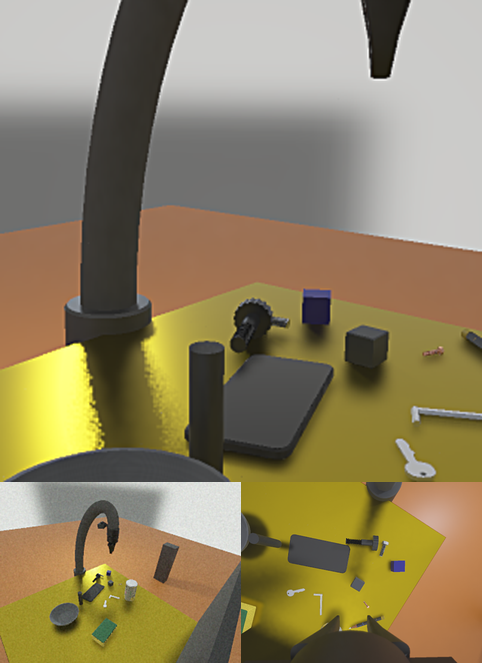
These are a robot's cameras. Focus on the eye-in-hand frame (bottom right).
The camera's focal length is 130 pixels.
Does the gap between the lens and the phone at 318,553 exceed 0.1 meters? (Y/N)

Y.

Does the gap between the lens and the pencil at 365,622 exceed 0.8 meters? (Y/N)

N.

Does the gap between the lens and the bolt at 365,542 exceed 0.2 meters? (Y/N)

Y.

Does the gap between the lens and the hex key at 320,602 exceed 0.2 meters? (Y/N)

Y.

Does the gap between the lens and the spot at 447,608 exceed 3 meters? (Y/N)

N.

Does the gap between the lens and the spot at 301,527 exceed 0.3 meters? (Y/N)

Y.

